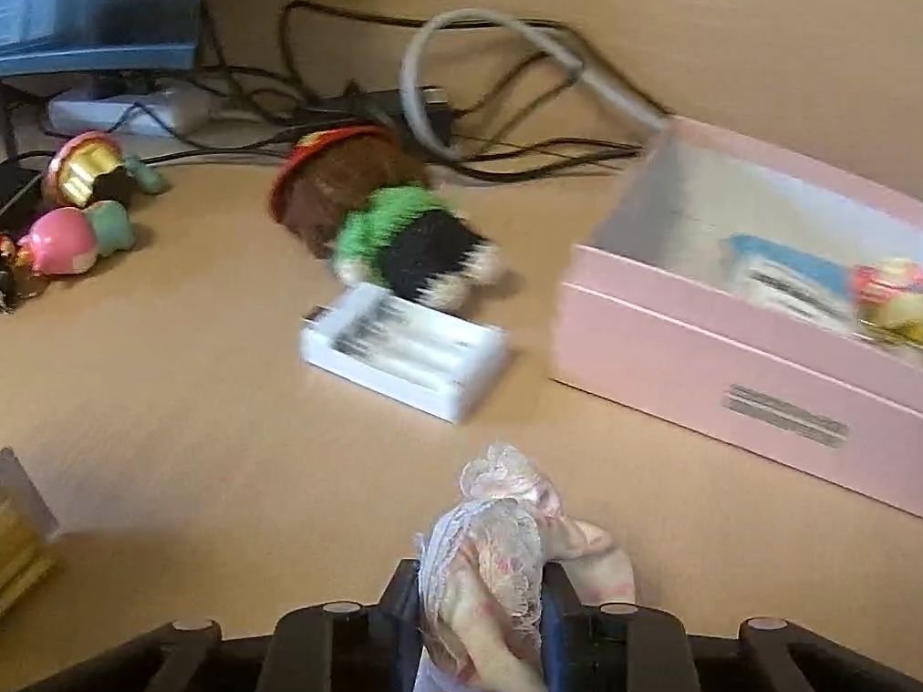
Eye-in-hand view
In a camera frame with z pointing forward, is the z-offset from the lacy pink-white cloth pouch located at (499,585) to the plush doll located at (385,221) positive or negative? positive
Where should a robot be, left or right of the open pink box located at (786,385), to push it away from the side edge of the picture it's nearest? right
